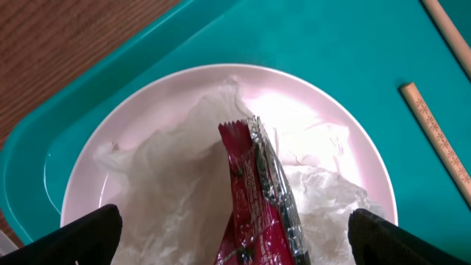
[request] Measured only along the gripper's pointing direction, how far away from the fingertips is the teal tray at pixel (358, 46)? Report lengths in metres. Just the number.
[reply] 0.092
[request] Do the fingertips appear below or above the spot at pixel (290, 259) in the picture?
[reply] above
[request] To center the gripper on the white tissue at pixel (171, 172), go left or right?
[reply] left
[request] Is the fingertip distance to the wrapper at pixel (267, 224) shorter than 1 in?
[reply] yes
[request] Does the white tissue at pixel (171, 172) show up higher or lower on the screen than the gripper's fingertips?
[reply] higher
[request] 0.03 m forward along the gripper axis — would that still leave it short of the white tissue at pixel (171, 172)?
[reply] yes
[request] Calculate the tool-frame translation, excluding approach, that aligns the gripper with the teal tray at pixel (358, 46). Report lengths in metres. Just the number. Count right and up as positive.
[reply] +0.080, +0.055
